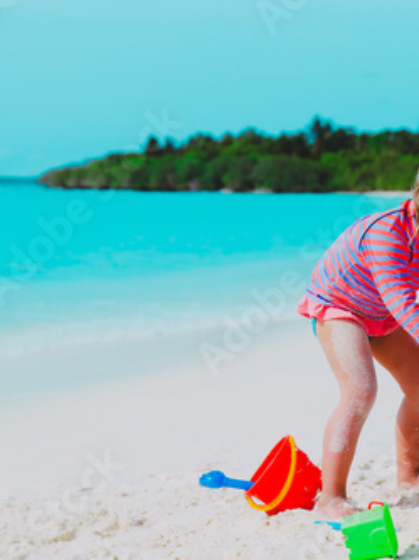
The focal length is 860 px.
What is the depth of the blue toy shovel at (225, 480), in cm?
288.5
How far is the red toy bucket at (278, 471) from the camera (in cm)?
273.8
